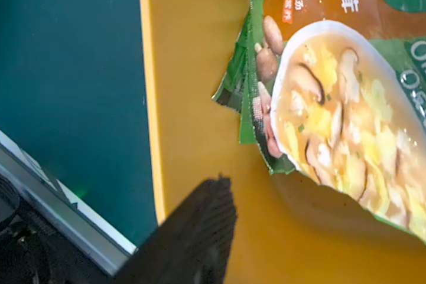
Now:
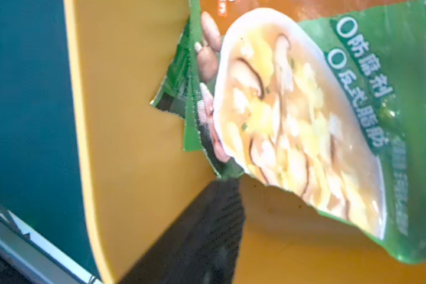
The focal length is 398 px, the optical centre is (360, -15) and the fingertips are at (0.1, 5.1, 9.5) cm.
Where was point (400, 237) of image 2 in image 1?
out of view
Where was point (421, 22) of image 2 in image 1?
out of view
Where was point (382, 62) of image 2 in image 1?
out of view
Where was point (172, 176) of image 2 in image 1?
[230, 164]
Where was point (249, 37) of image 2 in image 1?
[313, 45]
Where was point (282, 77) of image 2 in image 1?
[346, 87]
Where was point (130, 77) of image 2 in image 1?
[194, 69]
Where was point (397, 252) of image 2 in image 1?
out of view
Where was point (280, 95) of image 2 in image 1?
[343, 104]
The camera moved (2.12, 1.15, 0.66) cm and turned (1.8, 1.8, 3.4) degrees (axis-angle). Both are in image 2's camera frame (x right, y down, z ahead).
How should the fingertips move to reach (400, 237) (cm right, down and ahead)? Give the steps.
Match in image 1: out of view, so can't triangulate
Depth ≈ 10.5 cm
Right of the camera ≈ 1.1 cm
Down from the camera ≈ 6.2 cm
From the fingertips = (right, down, depth) − fingertips = (1.1, 6.2, 10.5) − (0.1, 5.1, 9.5) = (1.0, 1.1, 1.0) cm
If I closed now, would that point be between the fingertips? maybe
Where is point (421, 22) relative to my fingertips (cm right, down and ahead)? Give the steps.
Match in image 1: out of view, so can't triangulate
Depth ≈ 10.4 cm
Right of the camera = (x − centre x) × depth ÷ focal length = (421 − 360) × 10.4 ÷ 398 = 1.6 cm
Down from the camera = (y − centre y) × depth ÷ focal length = (22 − (-15)) × 10.4 ÷ 398 = 1.0 cm
From the fingertips = (right, down, depth) − fingertips = (1.6, 1.0, 10.4) − (0.1, 5.1, 9.5) = (1.5, -4.1, 0.9) cm
If I closed now, would that point be between the fingertips? no
